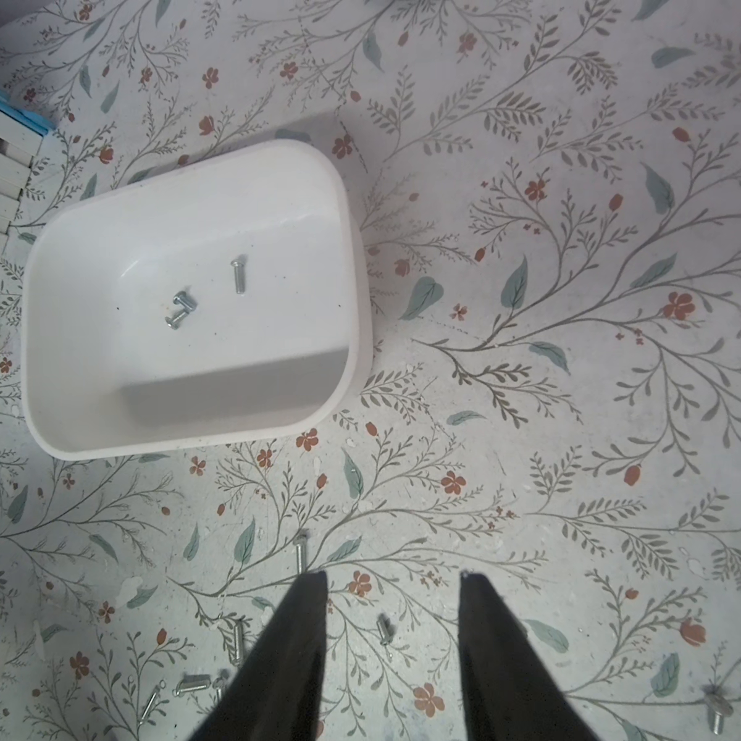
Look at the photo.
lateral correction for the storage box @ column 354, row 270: left
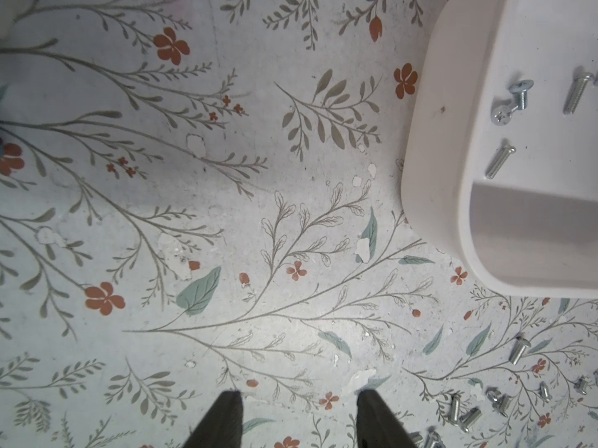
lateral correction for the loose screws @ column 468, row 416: right
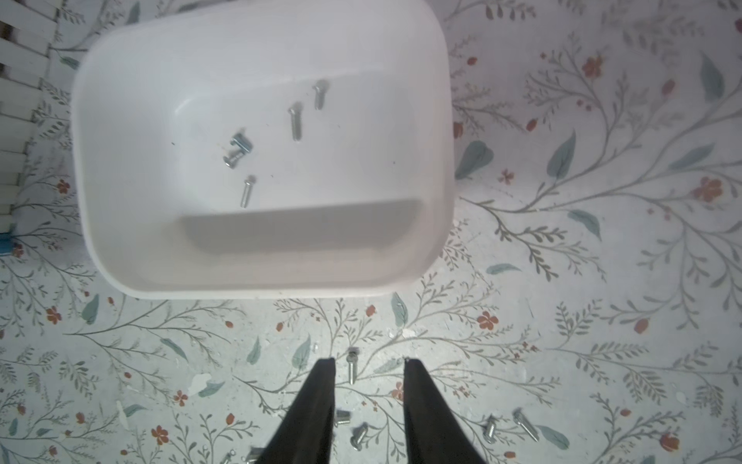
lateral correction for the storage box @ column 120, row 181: left
